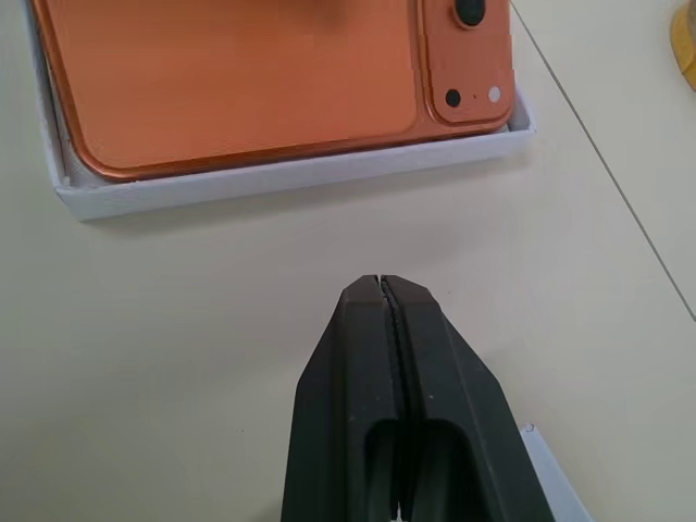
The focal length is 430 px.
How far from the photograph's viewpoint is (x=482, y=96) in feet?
0.573

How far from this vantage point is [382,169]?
178 millimetres

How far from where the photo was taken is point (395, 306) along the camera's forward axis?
7.7 cm

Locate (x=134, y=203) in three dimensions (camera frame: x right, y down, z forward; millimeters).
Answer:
(-69, -19, 142)

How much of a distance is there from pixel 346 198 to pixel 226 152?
0.053 meters

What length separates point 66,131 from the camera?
0.135m

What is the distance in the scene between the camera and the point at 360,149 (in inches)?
6.35

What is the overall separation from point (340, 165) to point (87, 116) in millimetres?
84

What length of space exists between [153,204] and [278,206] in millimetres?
44

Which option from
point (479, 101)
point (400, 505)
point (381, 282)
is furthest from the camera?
point (479, 101)

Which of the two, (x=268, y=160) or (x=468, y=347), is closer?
(x=468, y=347)

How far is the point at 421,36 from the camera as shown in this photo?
163mm

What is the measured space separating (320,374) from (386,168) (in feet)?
0.417

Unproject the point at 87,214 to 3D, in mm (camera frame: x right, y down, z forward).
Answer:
(-83, -15, 138)

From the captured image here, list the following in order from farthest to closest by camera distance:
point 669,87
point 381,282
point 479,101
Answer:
point 669,87 → point 479,101 → point 381,282

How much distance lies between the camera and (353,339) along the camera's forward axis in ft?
0.225

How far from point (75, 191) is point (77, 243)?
0.065 feet

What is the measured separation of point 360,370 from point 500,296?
0.442 ft

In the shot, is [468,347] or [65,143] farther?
[65,143]

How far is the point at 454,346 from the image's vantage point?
7.0 cm

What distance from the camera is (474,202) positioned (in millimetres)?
193

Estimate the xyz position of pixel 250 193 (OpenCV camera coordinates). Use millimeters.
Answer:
(-34, -25, 160)

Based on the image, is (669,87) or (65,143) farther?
(669,87)
